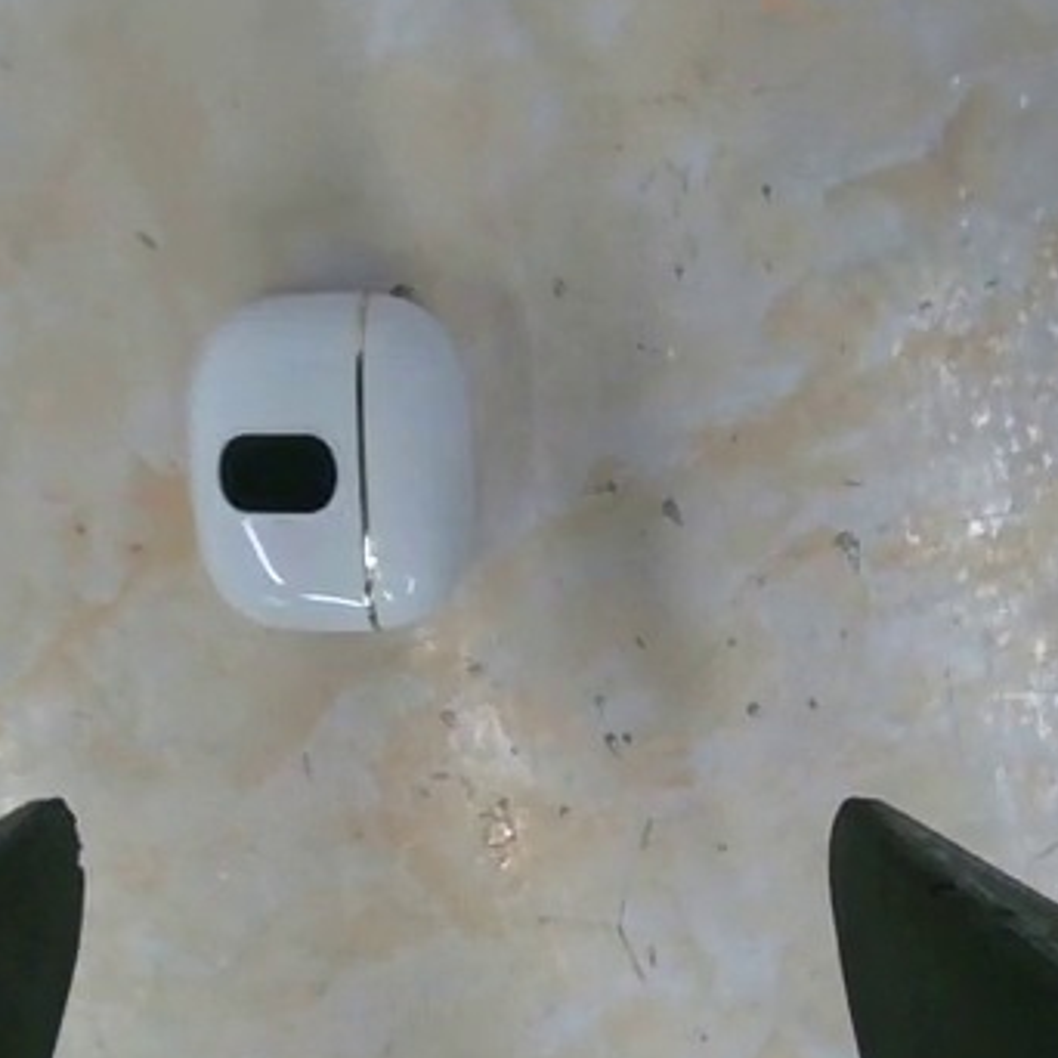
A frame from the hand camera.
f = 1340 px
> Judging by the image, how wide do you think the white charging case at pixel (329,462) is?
Approx. 4.4 cm.
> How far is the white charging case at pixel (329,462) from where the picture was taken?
Approx. 20.4 cm.
